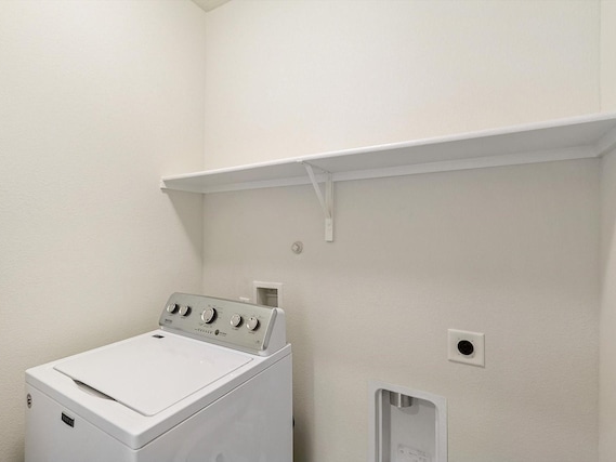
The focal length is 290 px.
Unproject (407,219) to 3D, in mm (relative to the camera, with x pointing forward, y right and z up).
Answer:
(1252, 430, 52)

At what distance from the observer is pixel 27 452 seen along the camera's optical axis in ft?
3.21

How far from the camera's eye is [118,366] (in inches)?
39.4

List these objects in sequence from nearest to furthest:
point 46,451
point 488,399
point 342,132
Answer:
point 46,451
point 488,399
point 342,132

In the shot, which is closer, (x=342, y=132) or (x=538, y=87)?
(x=538, y=87)

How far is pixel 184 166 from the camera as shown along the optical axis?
171 centimetres

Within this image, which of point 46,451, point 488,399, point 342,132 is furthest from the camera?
point 342,132

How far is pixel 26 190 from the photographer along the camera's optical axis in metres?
1.09

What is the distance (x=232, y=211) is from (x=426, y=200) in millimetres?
1079

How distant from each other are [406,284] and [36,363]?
152 centimetres

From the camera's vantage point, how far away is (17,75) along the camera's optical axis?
108 centimetres

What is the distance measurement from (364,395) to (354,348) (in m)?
0.21

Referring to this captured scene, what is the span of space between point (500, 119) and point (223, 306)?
1.34 metres

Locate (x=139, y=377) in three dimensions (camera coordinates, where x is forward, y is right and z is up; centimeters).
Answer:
(92, -55, -47)

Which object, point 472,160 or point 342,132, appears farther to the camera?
point 342,132

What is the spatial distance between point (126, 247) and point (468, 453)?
1.73m

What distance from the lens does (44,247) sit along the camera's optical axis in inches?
45.0

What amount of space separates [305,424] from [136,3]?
232 cm

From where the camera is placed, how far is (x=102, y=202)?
1319mm

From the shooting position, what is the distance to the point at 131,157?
56.6 inches

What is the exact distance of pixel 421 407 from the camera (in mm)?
1232

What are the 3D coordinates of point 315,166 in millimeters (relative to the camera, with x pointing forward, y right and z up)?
(1279, 33, 289)
